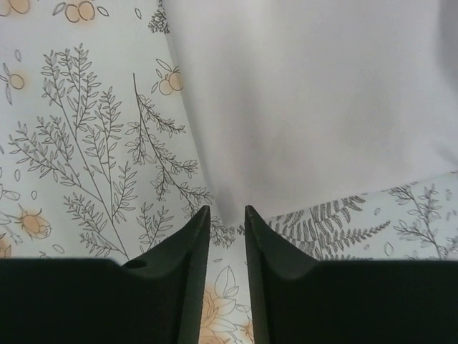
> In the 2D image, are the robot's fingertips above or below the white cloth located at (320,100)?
Below
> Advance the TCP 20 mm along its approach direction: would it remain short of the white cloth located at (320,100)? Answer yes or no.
Yes
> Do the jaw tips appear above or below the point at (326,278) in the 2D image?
Above
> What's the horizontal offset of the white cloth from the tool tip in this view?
54 mm to the right
